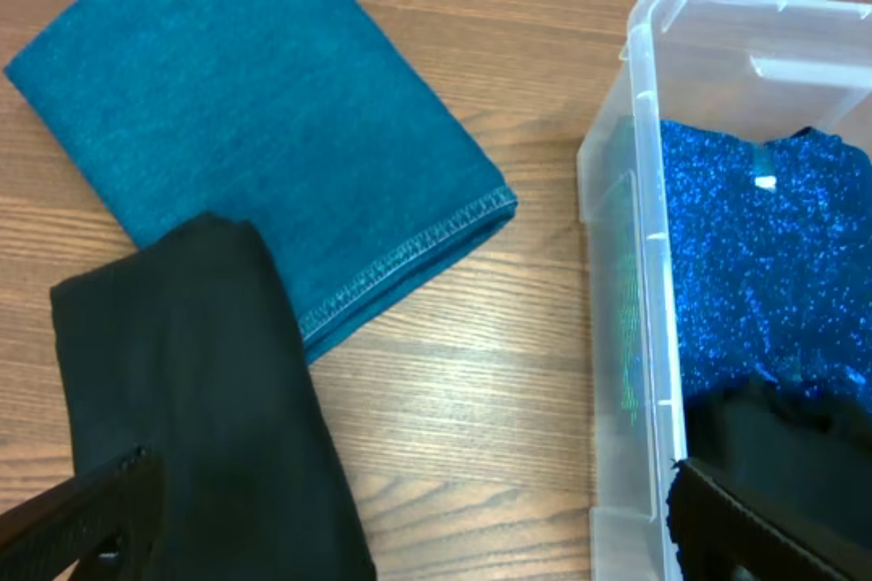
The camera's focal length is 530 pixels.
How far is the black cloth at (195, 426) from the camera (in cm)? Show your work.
Physical span: about 14.6 cm
Opposite edges: (74, 465), (312, 389)
Span in the image = sqrt((312 - 74)^2 + (465 - 389)^2) = 250 px
Distance from the camera = focal length * physical span / span in the image = 530 * 14.6 / 250 = 31.0 cm
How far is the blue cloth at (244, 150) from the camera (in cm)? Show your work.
Physical span: about 21.9 cm
Opposite edges: (136, 241), (383, 35)
Span in the image = sqrt((383 - 136)^2 + (241 - 35)^2) = 322 px
Distance from the camera = focal length * physical span / span in the image = 530 * 21.9 / 322 = 36.0 cm
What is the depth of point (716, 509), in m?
0.080
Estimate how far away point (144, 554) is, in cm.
8.9
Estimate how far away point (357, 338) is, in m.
0.367
